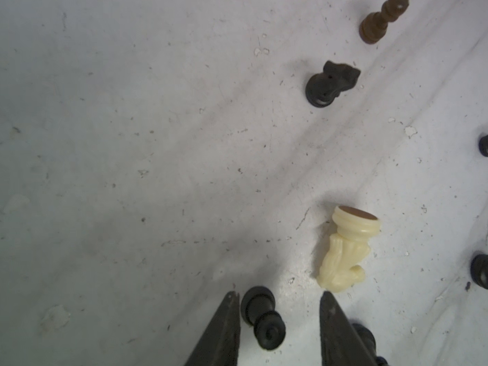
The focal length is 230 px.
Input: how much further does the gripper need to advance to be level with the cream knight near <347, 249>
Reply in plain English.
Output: Close to 2.4 cm.
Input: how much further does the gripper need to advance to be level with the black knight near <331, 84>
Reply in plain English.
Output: Close to 5.9 cm.
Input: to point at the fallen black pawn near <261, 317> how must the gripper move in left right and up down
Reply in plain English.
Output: Translate 0.5 cm left and 0.8 cm down.
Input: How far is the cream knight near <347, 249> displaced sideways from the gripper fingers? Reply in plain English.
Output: Roughly 3.6 cm right.
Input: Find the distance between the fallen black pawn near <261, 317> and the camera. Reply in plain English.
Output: The depth is 9.8 cm.
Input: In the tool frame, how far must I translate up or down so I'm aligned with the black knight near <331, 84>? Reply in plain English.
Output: It's 7.1 cm up.
